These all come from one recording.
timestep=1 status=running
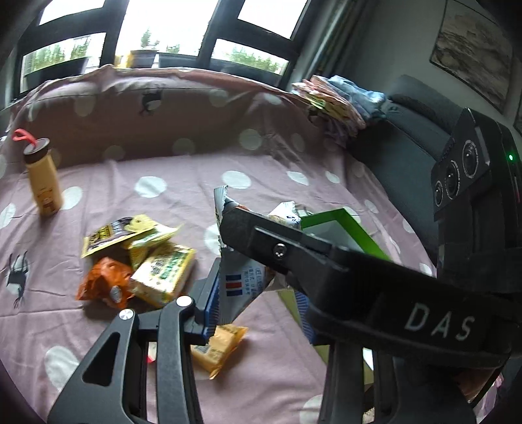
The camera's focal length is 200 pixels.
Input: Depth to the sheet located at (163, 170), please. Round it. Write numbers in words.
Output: forty-one centimetres
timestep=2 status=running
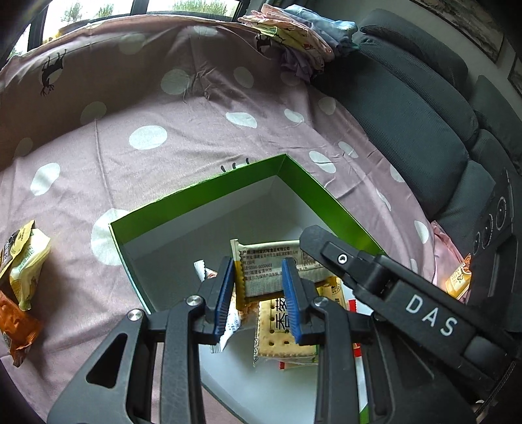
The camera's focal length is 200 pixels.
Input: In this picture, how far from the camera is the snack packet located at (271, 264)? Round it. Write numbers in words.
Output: twelve centimetres
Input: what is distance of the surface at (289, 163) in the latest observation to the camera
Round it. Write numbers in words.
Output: twenty-three centimetres
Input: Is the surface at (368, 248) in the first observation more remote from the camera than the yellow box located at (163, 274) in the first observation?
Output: yes
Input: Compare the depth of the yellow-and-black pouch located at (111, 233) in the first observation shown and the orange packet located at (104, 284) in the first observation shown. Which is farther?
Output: the yellow-and-black pouch
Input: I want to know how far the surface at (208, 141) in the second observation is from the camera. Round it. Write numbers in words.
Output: thirty-one centimetres
